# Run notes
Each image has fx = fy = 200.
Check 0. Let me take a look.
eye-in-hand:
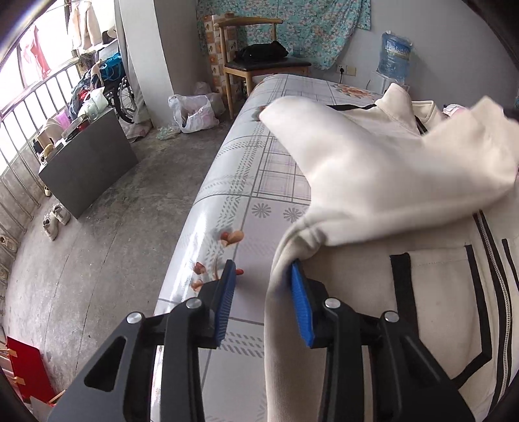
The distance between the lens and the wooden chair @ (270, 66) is 78.9 cm.
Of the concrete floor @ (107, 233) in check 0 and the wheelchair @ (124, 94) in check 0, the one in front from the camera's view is the concrete floor.
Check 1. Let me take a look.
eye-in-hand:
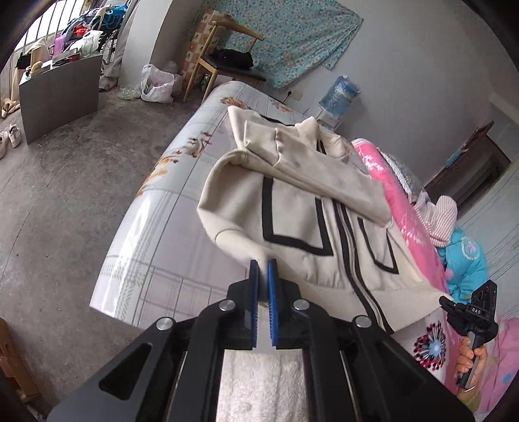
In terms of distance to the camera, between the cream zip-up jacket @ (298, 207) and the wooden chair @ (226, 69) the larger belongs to the wooden chair.
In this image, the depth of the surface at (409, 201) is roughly 68.9 cm.
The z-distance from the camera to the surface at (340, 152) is 54.1 cm.
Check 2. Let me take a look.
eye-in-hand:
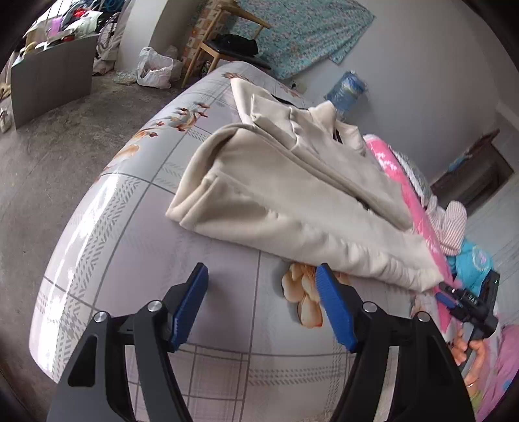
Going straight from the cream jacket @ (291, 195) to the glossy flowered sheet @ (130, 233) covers 14.1 cm.
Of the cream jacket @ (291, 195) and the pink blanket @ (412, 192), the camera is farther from the pink blanket.
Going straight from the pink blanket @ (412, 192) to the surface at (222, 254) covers 70.9 cm.
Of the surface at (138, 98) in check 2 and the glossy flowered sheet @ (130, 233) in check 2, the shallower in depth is the glossy flowered sheet @ (130, 233) in check 2.
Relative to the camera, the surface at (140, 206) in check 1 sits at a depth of 20.8 cm.
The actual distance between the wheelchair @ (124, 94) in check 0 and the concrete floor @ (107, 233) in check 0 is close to 123.1 cm.
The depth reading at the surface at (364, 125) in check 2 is 182.1 cm.
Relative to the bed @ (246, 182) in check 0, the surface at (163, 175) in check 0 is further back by 75.0 cm.
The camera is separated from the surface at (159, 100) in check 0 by 108.6 cm.
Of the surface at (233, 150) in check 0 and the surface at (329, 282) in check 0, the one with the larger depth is the surface at (233, 150) in check 0.
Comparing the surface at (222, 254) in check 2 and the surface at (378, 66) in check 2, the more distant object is the surface at (378, 66) in check 2.
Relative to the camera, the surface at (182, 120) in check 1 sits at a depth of 111.9 cm.
